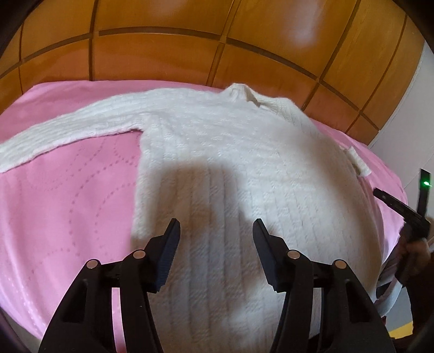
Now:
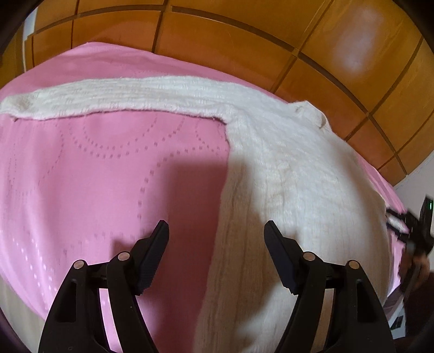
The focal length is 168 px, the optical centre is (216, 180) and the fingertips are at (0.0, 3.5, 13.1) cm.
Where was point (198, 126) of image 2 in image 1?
[117, 142]
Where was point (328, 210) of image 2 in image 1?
[263, 190]
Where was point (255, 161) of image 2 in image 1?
[164, 160]
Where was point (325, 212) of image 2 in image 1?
[260, 193]
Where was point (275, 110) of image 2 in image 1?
[202, 102]
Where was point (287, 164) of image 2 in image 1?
[203, 152]
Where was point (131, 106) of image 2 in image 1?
[62, 142]
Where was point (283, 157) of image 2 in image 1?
[199, 146]
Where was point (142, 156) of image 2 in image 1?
[70, 182]
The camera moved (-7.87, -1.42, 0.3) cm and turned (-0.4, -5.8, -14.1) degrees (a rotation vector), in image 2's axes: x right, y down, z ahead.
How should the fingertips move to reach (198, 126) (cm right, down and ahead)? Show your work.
In image 1: (117, 142)
Lens distortion: too large to triangulate
Depth by eye ≈ 21.2 cm
Right of the camera ≈ -2.3 cm
Down from the camera ≈ -7.1 cm
Offset = (right, down, depth) − fingertips = (-2.3, -7.1, 21.2) − (0.0, 3.5, 13.1) = (-2.3, -10.6, 8.1) cm
Would closing now pinch that exact spot? no
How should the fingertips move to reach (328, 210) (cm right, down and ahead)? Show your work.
In image 1: (263, 190)
Lens distortion: too large to triangulate
Depth by eye ≈ 18.7 cm
Right of the camera ≈ 15.1 cm
Down from the camera ≈ 4.1 cm
Offset = (right, down, depth) − fingertips = (15.1, 4.1, 18.7) − (0.0, 3.5, 13.1) = (15.1, 0.6, 5.6) cm
Would closing now pinch that exact spot? no
